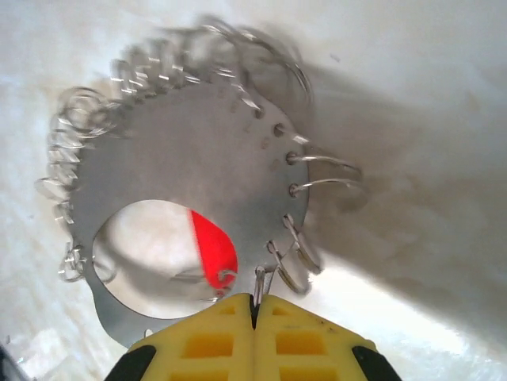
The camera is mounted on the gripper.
The longest measurement of the red-headed key seen at (212, 250) is around 0.03 m.
By my estimate, the red-headed key seen at (212, 250) is 0.14 m from the camera.
